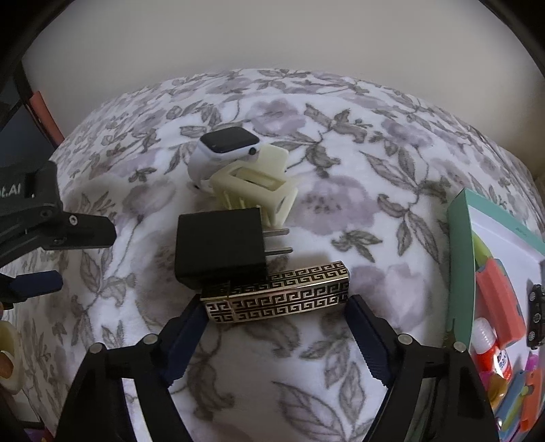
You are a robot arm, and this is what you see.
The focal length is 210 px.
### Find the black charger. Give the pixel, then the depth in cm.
(220,247), 10.9 cm

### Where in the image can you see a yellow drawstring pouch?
no yellow drawstring pouch in this image

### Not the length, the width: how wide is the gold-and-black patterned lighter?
approximately 2.4 cm

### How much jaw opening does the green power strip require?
not in view

